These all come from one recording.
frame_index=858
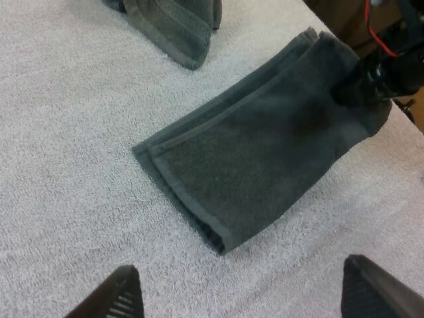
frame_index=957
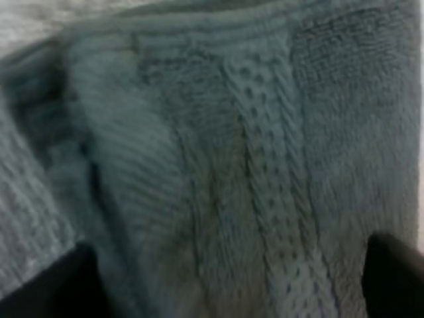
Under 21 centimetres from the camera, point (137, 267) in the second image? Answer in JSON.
{"estimate": true}
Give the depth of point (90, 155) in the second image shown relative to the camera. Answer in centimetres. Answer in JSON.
{"estimate_cm": 9.0}
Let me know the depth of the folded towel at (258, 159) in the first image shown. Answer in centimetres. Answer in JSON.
{"estimate_cm": 44.6}
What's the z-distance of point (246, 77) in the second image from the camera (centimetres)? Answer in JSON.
{"estimate_cm": 10.3}
